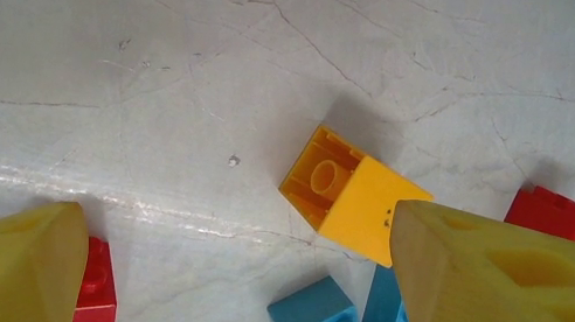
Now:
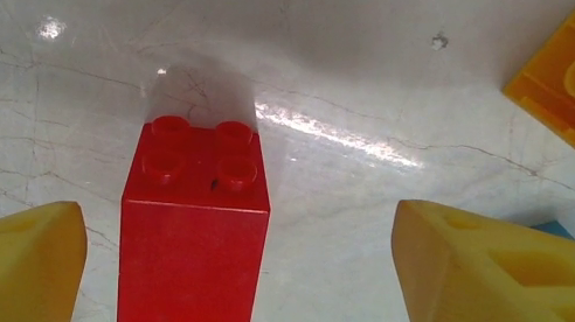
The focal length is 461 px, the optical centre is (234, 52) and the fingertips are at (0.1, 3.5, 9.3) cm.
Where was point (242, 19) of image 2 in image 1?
[93, 159]
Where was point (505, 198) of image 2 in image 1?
[293, 265]
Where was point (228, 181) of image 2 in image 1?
[85, 285]
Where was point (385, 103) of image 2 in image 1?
[201, 207]
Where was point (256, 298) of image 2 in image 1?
out of view
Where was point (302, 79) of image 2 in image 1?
[140, 198]
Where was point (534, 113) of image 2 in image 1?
[295, 204]
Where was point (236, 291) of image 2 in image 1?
out of view
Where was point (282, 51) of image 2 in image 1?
[124, 179]
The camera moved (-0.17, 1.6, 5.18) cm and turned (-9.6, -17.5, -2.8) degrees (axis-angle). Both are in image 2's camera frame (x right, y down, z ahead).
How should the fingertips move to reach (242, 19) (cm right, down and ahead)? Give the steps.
In image 1: (93, 159)
Lens distortion: small
Corrected for the turn = (93, 159) rotated by (9.6, 17.5, 2.8) degrees = (237, 73)
Parallax in y = 73 - 19 = 54 px
Pixels from centre = 73 - 52 = 21 px
Depth = (focal length * move down - pixels from centre * move ahead) / parallax = (461 * 1.6 - 21 * 5.18) / 54 = (737.6 - 108.78) / 54 = 628.82 / 54 = 11.6 cm
Right of the camera = (x - centre x) * depth / focal length = (242 - 234) * 11.6 / 461 = 0.2 cm
Down from the camera = (y - centre y) * depth / focal length = (19 - 52) * 11.6 / 461 = -0.8 cm
From the fingertips = (right, down, depth) - fingertips = (0.2, -0.8, 11.6) - (0.1, 3.5, 9.3) = (0.1, -4.3, 2.3) cm
Between the fingers? no
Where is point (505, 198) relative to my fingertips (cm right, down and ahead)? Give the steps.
In image 1: (293, 265)
Lens distortion: small
Corrected for the turn = (293, 265) rotated by (9.6, 17.5, 2.8) degrees = (429, 197)
Parallax in x = 429 - 505 = -76 px
Pixels from centre = 429 - 234 = 195 px
Depth = (focal length * move right - pixels from centre * move ahead) / parallax = (461 * (-0.17) - 195 * 5.18) / (-76) = (-78.37 - 1010.1) / (-76) = -1088.47 / (-76) = 14.3 cm
Right of the camera = (x - centre x) * depth / focal length = (505 - 234) * 14.3 / 461 = 8.4 cm
Down from the camera = (y - centre y) * depth / focal length = (198 - 52) * 14.3 / 461 = 4.5 cm
From the fingertips = (right, down, depth) - fingertips = (8.4, 4.5, 14.3) - (0.1, 3.5, 9.3) = (8.3, 1.0, 5.0) cm
Between the fingers? no
